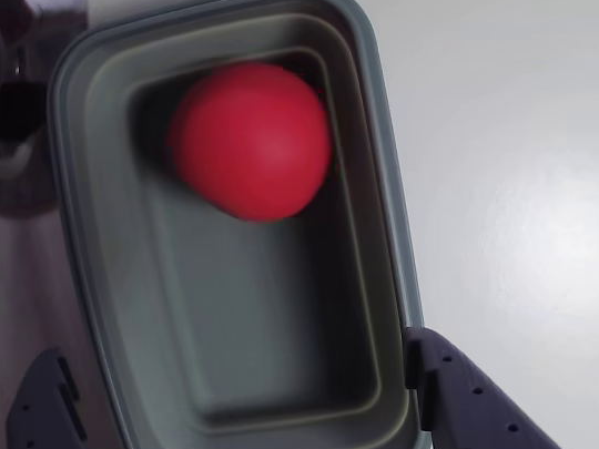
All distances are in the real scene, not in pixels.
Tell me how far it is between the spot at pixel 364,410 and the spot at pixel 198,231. ~10.8 cm
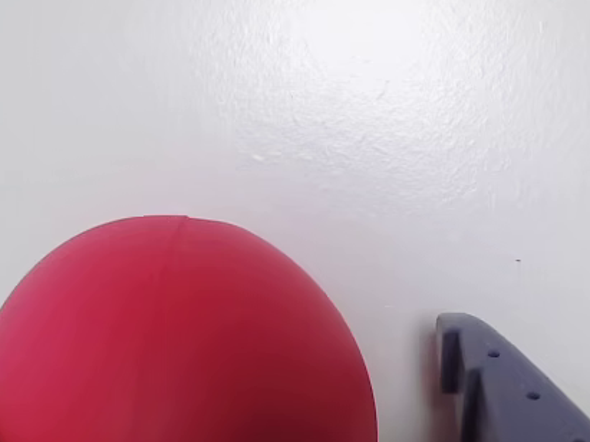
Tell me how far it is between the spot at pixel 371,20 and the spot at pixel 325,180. ~3.3 cm
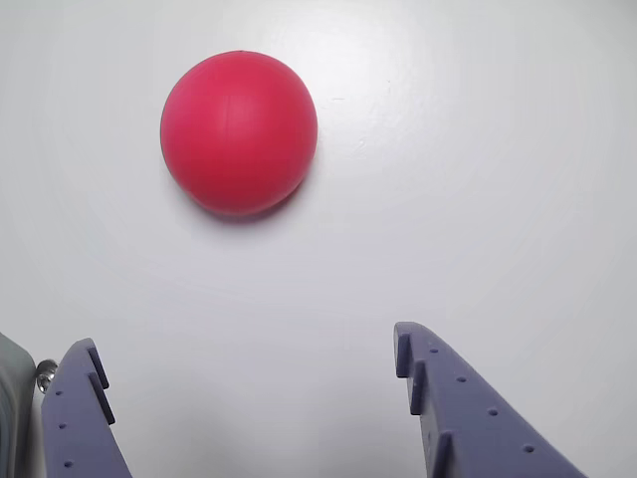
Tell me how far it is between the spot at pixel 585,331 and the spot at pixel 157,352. ~21.3 cm
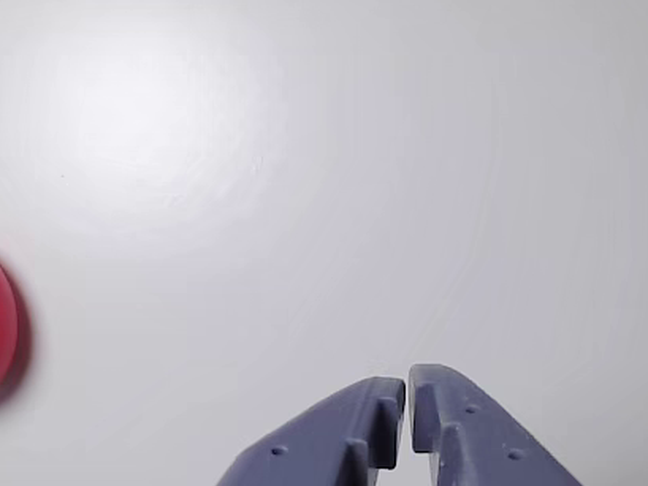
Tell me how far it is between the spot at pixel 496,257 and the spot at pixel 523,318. ~2.5 cm
